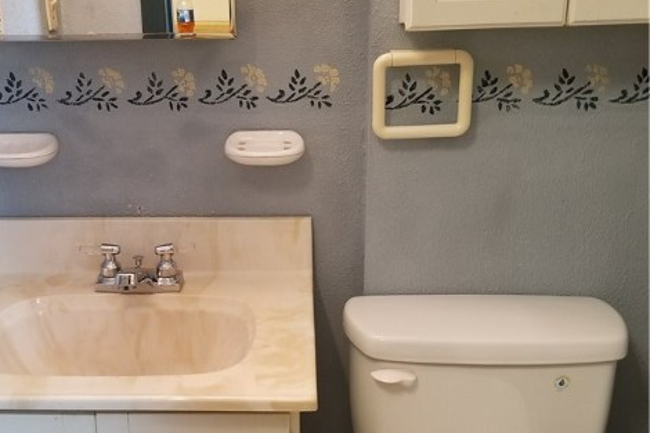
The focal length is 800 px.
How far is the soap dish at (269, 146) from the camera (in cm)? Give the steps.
Opposite edges: (224, 148), (305, 148)
Actual size ~ 14.3 cm
Size in pixels = 305 - 224 = 81 px
Distance = focal length * actual size / size in pixels = 800 * 14.3 / 81 = 141.2 cm
